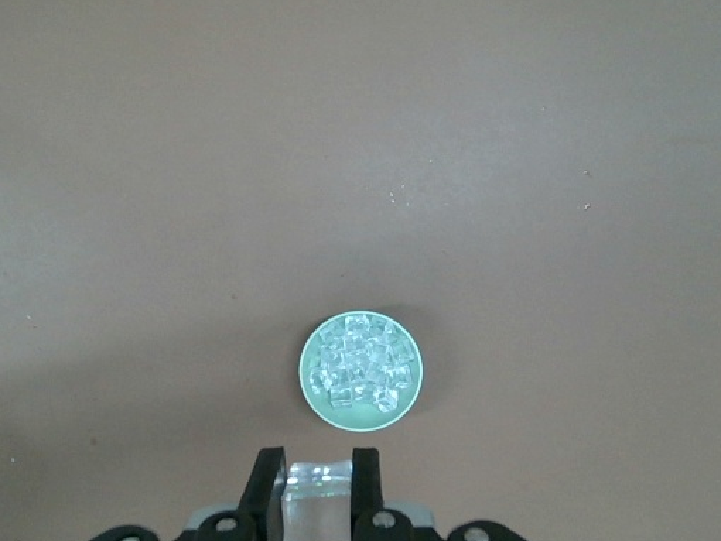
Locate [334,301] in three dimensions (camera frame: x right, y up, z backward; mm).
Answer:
(-31, -37, -640)

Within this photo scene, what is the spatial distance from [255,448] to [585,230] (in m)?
0.465

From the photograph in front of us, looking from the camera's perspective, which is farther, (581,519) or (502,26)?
(581,519)

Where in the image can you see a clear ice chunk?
[318,520]

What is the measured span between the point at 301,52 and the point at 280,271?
0.820 feet

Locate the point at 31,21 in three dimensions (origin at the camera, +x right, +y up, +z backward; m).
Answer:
(-0.377, 0.285, -0.621)

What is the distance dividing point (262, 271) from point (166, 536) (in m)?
0.350

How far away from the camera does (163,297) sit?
0.642 meters

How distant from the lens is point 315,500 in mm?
169

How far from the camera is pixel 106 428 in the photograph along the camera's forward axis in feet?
2.144

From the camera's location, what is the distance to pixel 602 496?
0.652 meters

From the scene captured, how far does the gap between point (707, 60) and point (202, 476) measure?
0.758 metres

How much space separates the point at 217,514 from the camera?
117mm

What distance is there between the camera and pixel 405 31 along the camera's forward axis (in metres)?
0.617

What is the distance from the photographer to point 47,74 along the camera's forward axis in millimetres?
625

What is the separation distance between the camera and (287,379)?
0.646 meters
